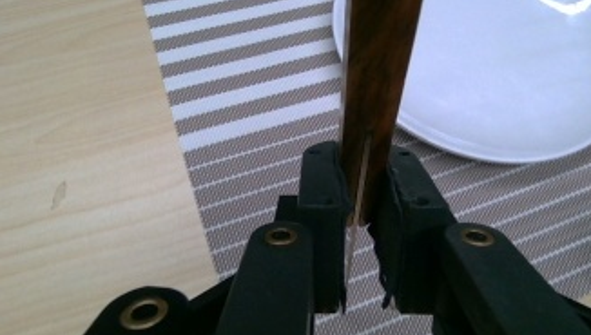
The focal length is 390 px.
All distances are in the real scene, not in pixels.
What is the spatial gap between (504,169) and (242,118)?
163mm

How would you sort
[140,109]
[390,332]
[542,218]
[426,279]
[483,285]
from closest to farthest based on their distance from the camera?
1. [483,285]
2. [426,279]
3. [390,332]
4. [542,218]
5. [140,109]

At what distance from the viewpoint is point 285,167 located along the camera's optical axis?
23.0cm

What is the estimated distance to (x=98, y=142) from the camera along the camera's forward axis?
0.783 ft

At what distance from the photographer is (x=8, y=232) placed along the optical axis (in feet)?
0.71

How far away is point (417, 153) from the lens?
0.766 ft

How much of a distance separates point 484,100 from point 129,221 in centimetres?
22.4

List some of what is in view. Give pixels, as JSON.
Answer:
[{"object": "wooden-handled knife", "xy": [381, 57]}]

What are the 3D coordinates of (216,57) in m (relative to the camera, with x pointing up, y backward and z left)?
(0.074, -0.265, 0.052)

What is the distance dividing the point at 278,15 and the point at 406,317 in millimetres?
215

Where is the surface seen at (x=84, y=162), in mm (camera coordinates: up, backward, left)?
(3, -233, 120)

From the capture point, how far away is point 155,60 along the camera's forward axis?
263 mm

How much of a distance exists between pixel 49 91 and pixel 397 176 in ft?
0.81

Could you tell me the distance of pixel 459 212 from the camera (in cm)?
21.8

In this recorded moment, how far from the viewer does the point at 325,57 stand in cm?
26.5

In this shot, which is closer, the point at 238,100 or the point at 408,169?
the point at 408,169

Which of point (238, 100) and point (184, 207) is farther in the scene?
point (238, 100)

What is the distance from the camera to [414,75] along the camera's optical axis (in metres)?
0.25
